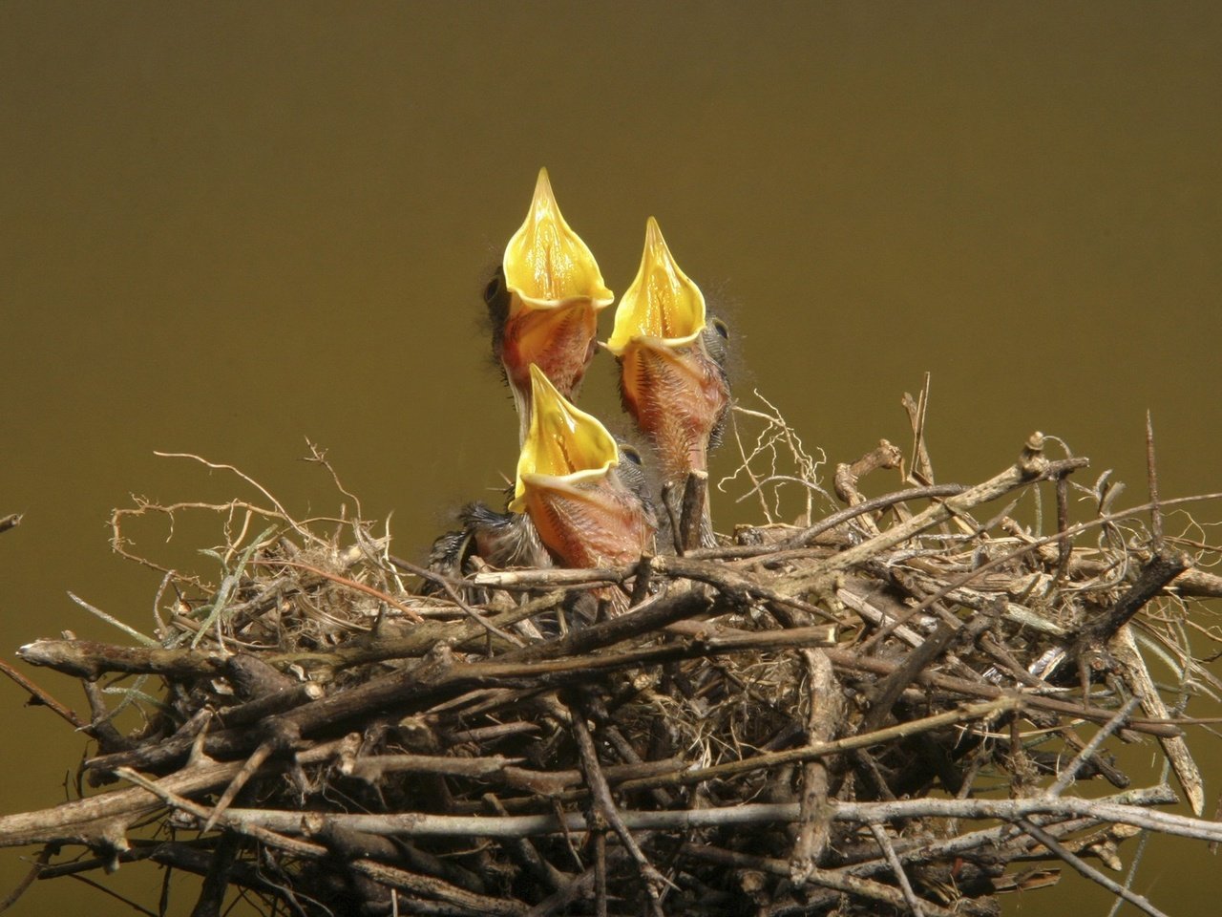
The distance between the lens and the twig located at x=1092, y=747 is 31 centimeters.
